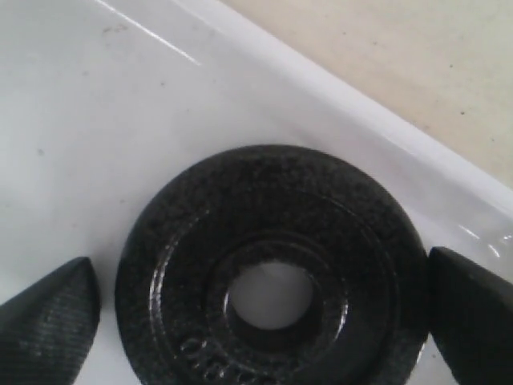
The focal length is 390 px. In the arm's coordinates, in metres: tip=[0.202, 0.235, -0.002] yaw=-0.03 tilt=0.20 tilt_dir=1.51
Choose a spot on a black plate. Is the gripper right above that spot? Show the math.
Black plate: pixel (201, 241)
Spot straight below the gripper: (260, 286)
Gap right in the image: about -0.017 m
Gap up in the image: about 0.018 m
Image right, in the arm's axes = (cos(yaw), sin(yaw)) = (cos(-0.03), sin(-0.03)) = (1.000, -0.030)
Image up, in the arm's axes = (-sin(yaw), cos(yaw)) = (0.030, 1.000)
Move = gap right * image right + gap up * image up = -0.017 * (1.000, -0.030) + 0.018 * (0.030, 1.000) = (-0.016, 0.019) m
Target = tip + move = (0.202, 0.235) + (-0.016, 0.019) = (0.186, 0.254) m
Distance to move = sqrt((-0.016)^2 + 0.019^2) = 0.025 m
Lined up (within 0.02 m)? 0.025 >= 0.02, so no
